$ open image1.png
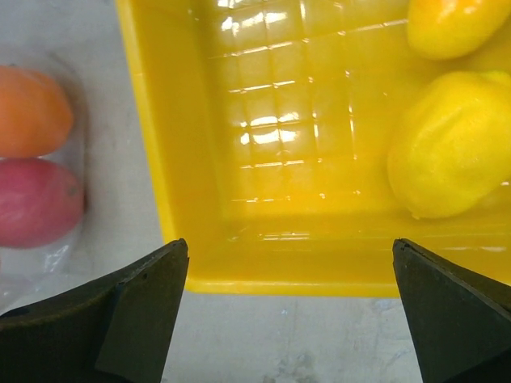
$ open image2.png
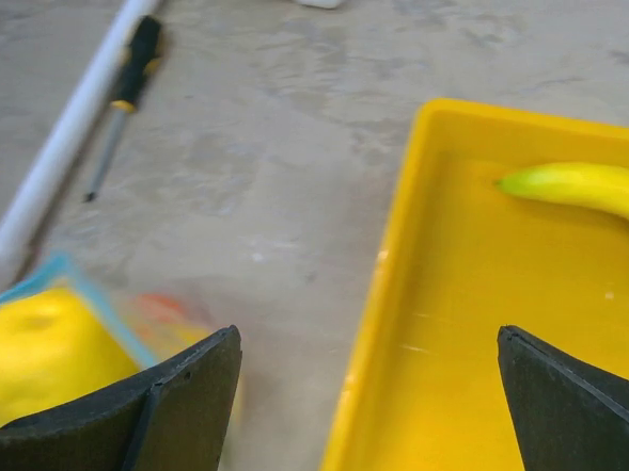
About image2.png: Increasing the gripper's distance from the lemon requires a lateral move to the right.
